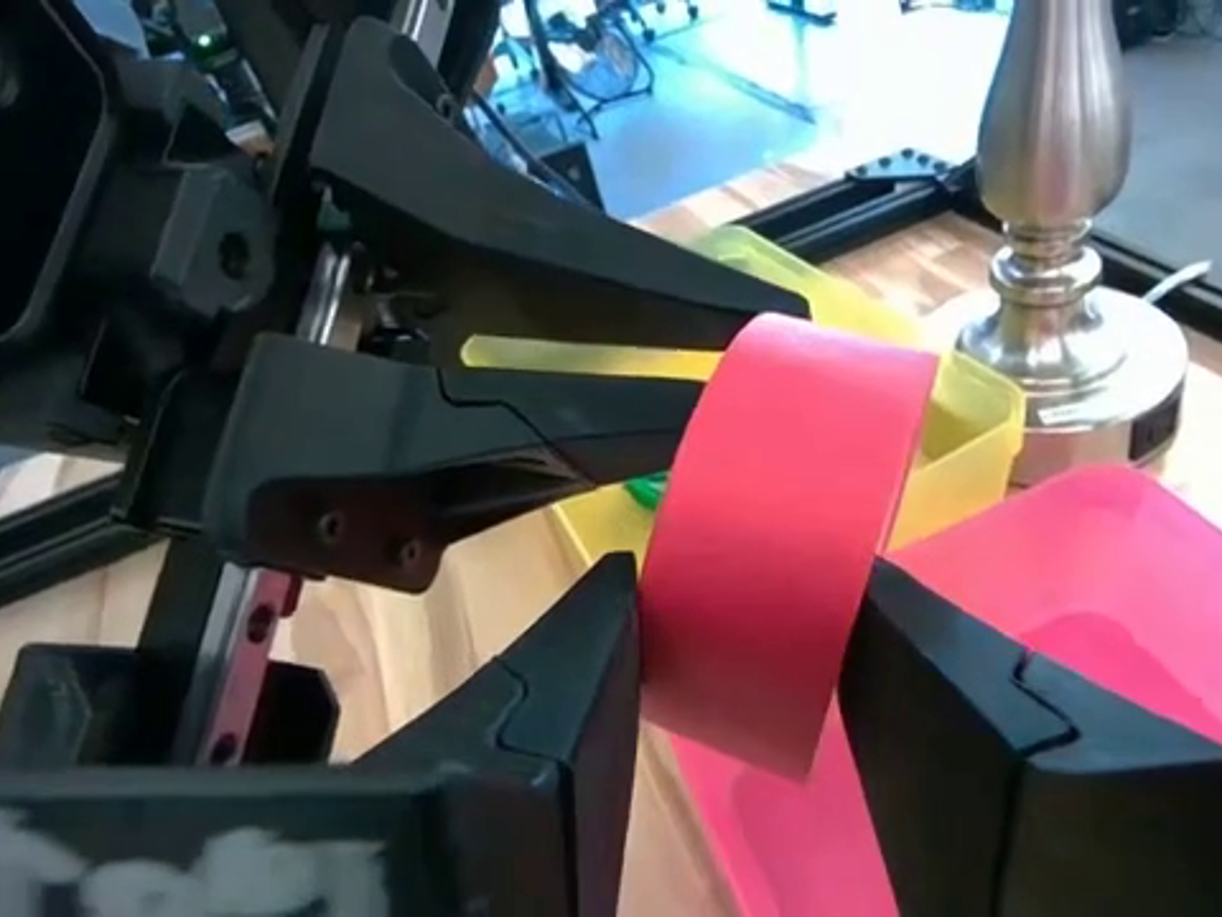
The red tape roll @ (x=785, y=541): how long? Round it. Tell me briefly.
At its longest, the red tape roll @ (x=785, y=541) measures roughly 5 cm.
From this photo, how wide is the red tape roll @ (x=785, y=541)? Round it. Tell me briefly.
From the image, the width of the red tape roll @ (x=785, y=541) is estimated at 2 cm.
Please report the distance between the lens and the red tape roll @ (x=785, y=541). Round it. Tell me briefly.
The camera sees the red tape roll @ (x=785, y=541) at a depth of 9 cm.
